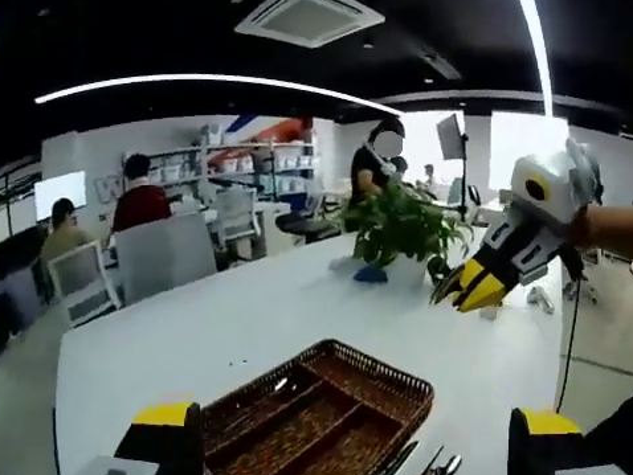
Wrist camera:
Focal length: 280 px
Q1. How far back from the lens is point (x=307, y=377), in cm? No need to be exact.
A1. about 46 cm

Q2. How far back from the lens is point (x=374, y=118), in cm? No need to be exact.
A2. about 607 cm

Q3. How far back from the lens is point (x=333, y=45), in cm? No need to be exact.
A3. about 317 cm

